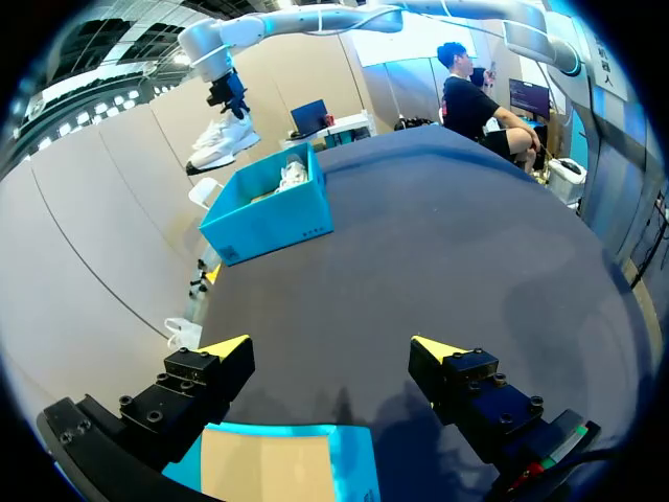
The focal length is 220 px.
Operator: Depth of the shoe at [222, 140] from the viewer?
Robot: approximately 0.424 m
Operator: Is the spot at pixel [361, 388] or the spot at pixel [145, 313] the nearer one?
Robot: the spot at pixel [361, 388]
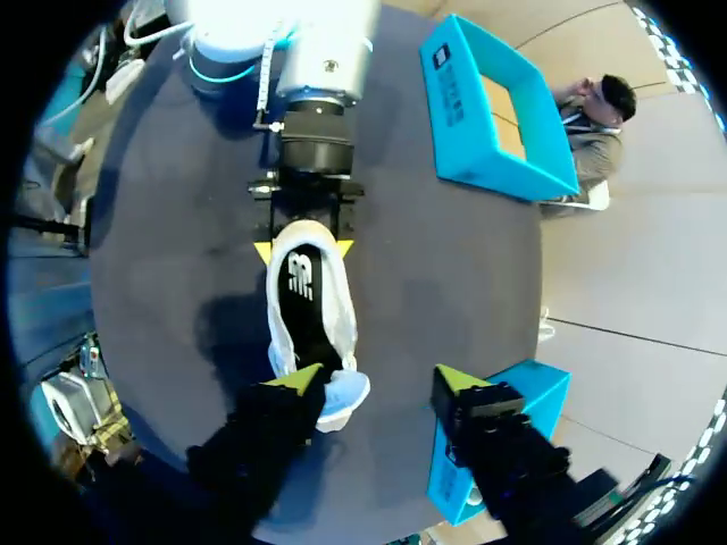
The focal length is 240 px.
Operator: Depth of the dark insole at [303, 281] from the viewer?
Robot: approximately 0.281 m
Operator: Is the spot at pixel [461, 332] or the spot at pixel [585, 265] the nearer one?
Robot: the spot at pixel [461, 332]
